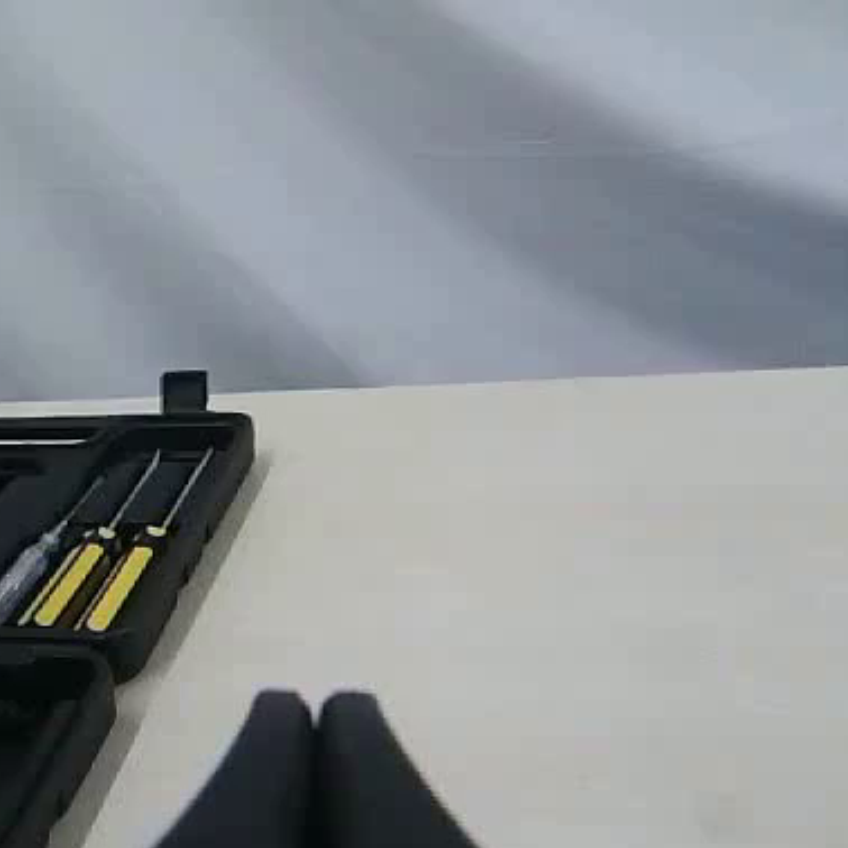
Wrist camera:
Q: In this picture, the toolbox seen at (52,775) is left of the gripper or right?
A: For the toolbox seen at (52,775), it's left.
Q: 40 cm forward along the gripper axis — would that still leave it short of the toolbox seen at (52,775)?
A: no
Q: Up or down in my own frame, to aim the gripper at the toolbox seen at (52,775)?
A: It's down in the gripper's frame.
